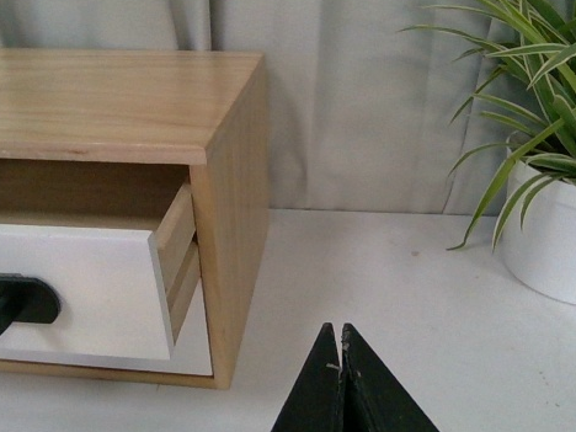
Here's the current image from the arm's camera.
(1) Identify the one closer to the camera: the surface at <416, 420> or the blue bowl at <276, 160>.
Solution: I can't answer that: there isn't a blue bowl in the photo.
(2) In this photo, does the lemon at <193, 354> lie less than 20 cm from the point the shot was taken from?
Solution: I don't see any lemon in this image.
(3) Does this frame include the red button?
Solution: No
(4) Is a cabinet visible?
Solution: Yes
